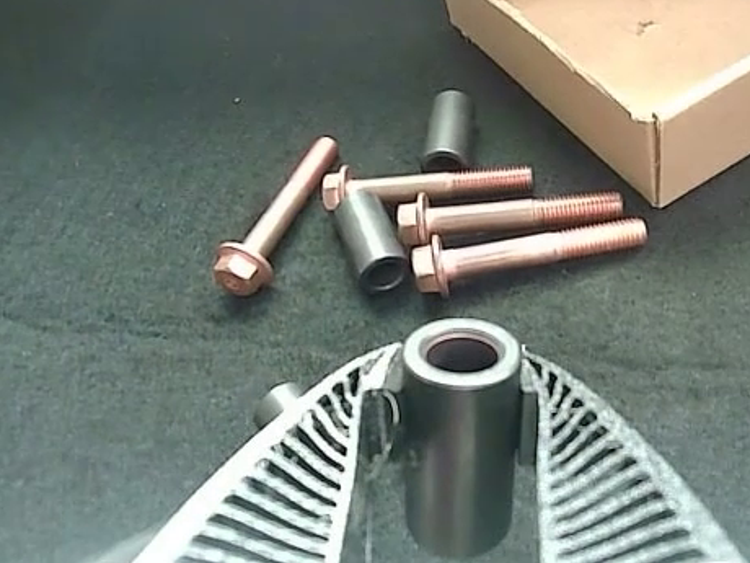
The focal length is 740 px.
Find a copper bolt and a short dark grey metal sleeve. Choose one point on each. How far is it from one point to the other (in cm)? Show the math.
Copper bolt: pixel (437, 266), depth ~ 23.9 cm
Short dark grey metal sleeve: pixel (375, 253), depth ~ 24.5 cm
Difference across the image ~ 2.1 cm
Depth difference = 24.5 - 23.9 = 0.6 cm
Total distance = sqrt(difference across the image**2 + depth difference**2) = sqrt(2.1**2 + 0.6**2) = 2.2 cm
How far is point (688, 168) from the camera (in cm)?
24.7
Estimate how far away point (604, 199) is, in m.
0.254
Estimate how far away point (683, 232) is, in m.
0.249
